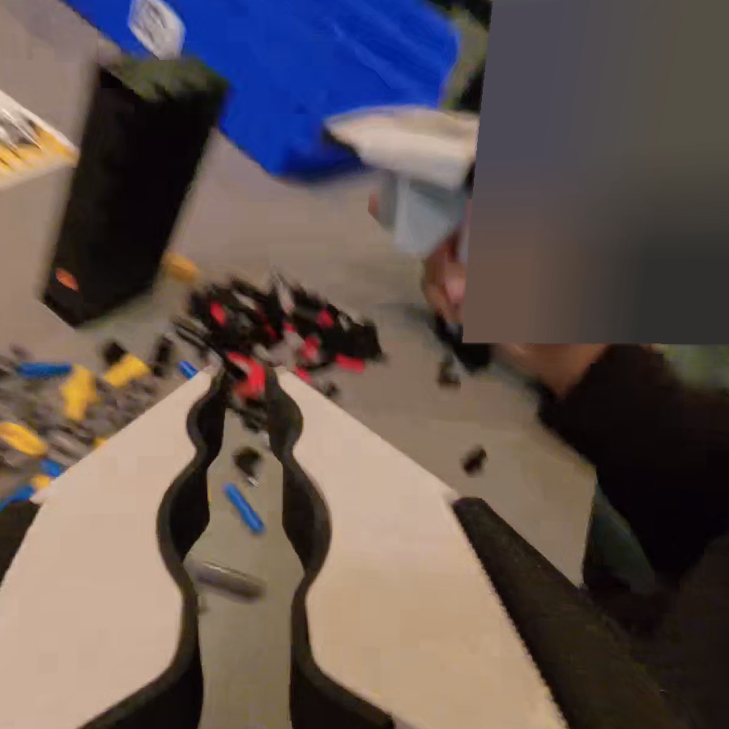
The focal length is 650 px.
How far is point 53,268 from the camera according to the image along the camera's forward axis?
0.854 ft

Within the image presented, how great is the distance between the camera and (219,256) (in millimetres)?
371

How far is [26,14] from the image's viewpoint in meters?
0.457

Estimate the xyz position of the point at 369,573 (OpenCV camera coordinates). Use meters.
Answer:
(0.000, 0.027, 0.082)

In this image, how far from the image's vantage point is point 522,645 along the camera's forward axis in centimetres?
7.5

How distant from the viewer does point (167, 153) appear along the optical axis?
0.246 m

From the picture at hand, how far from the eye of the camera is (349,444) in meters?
0.108

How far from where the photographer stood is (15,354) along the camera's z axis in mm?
233

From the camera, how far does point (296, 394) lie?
0.122 m

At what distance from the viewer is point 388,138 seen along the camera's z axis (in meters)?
0.323
